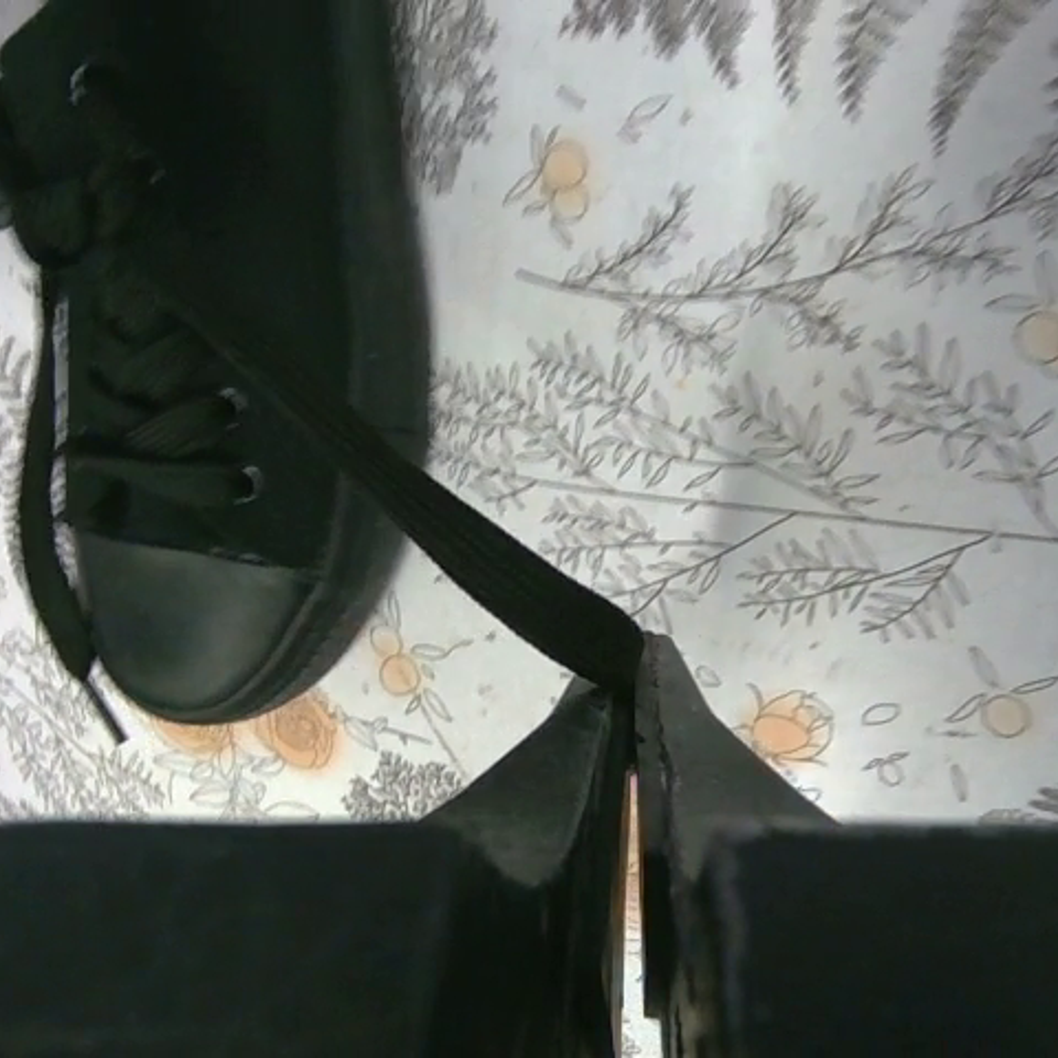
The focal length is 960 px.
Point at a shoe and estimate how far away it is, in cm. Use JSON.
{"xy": [192, 142], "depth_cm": 20.0}
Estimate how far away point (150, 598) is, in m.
0.227
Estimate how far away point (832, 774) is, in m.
0.216
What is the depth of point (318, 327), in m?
0.207
